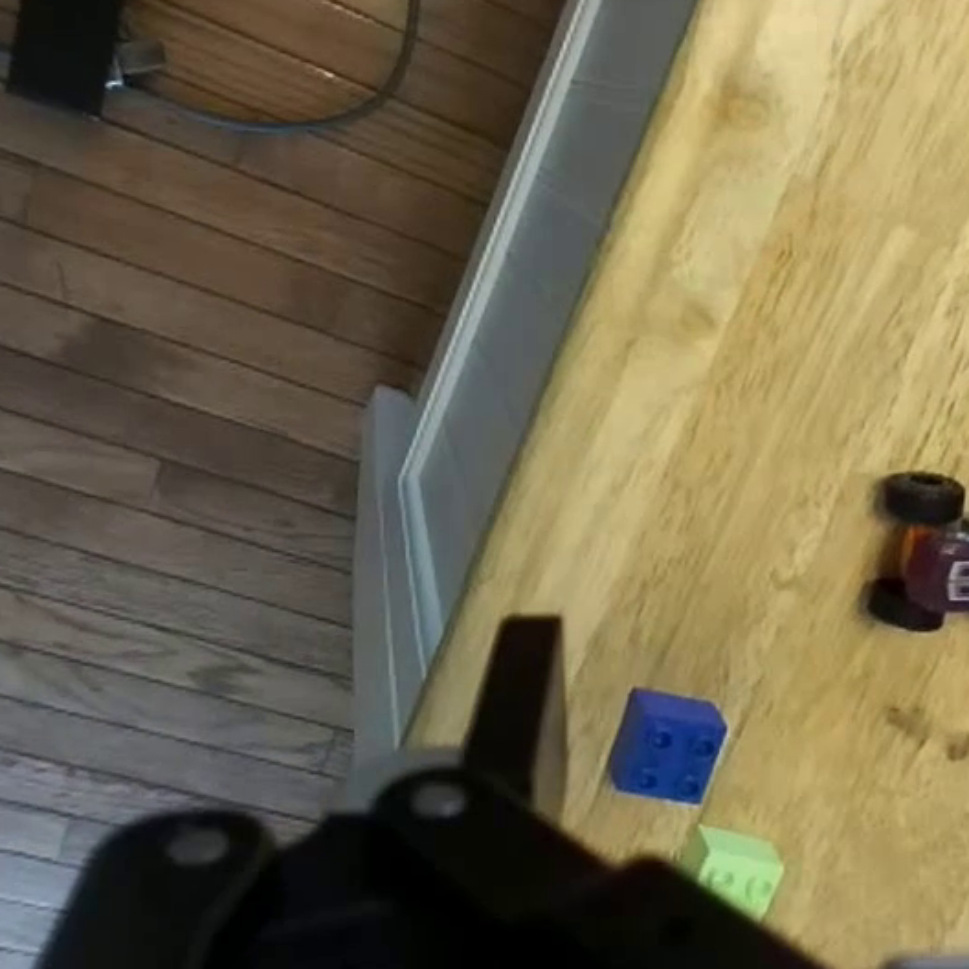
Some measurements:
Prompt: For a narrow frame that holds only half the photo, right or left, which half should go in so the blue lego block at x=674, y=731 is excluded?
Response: Left

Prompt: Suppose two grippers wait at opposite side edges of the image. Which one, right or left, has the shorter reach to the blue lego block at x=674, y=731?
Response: Right

